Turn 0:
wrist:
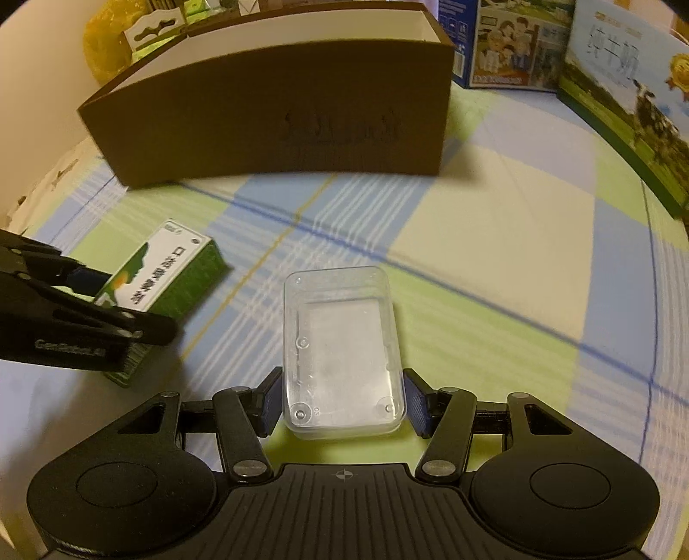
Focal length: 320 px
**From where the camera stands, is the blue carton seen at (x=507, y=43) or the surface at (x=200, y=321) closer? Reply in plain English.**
Depth-wise, of the blue carton seen at (x=507, y=43) and the surface at (x=200, y=321), the nearer is the surface at (x=200, y=321).

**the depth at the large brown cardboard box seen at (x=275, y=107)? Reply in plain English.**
Looking through the camera, the large brown cardboard box seen at (x=275, y=107) is about 206 mm away.

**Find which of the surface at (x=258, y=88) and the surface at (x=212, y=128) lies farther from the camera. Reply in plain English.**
Looking at the surface at (x=258, y=88) and the surface at (x=212, y=128), the one further back is the surface at (x=212, y=128).

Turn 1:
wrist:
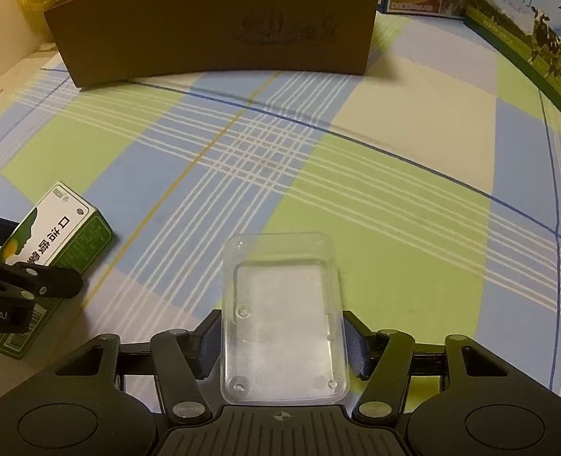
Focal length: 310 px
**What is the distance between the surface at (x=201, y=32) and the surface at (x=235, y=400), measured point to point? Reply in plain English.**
The surface at (x=235, y=400) lies at a distance from the surface at (x=201, y=32) of about 301 mm.

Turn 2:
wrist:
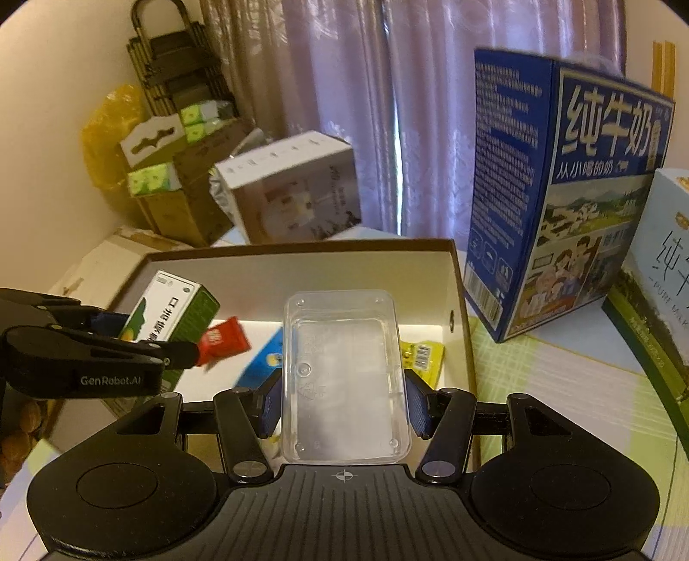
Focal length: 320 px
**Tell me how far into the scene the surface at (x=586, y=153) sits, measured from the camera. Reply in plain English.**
The surface at (x=586, y=153) sits 176 mm from the camera.

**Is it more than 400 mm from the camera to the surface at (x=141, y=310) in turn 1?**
nope

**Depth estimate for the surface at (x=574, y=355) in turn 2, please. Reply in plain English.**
The camera is separated from the surface at (x=574, y=355) in turn 2 by 294 mm.

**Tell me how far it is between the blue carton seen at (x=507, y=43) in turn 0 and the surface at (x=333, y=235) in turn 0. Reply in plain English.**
Going straight from the blue carton seen at (x=507, y=43) in turn 0 to the surface at (x=333, y=235) in turn 0 covers 385 mm.

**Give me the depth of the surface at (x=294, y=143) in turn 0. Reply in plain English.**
The range from the camera to the surface at (x=294, y=143) in turn 0 is 234 mm.

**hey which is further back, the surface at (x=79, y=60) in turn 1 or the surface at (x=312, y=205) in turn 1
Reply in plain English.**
Between the surface at (x=312, y=205) in turn 1 and the surface at (x=79, y=60) in turn 1, the one that lies farther from the camera is the surface at (x=79, y=60) in turn 1.

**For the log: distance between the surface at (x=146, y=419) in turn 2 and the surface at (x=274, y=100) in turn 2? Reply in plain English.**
The segment joining the surface at (x=146, y=419) in turn 2 and the surface at (x=274, y=100) in turn 2 has a length of 1746 mm.

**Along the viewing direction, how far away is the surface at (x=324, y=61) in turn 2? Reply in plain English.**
The z-distance from the camera to the surface at (x=324, y=61) in turn 2 is 1144 mm.

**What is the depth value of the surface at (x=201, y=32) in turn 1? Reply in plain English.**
The camera is separated from the surface at (x=201, y=32) in turn 1 by 259 mm.

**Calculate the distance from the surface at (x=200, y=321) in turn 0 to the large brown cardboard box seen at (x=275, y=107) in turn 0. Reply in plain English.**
A straight line from the surface at (x=200, y=321) in turn 0 to the large brown cardboard box seen at (x=275, y=107) in turn 0 would be 161 mm long.

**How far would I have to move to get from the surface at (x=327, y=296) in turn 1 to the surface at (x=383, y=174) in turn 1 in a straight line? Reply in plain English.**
The distance of the surface at (x=327, y=296) in turn 1 from the surface at (x=383, y=174) in turn 1 is about 117 mm.

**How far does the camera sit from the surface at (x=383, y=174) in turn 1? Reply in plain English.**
The camera sees the surface at (x=383, y=174) in turn 1 at a depth of 222 mm.

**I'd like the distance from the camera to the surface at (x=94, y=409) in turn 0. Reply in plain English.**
The camera sees the surface at (x=94, y=409) in turn 0 at a depth of 159 mm.

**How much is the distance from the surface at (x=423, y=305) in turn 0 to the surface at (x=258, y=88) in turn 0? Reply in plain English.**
Between the surface at (x=423, y=305) in turn 0 and the surface at (x=258, y=88) in turn 0, the distance is 189 mm.

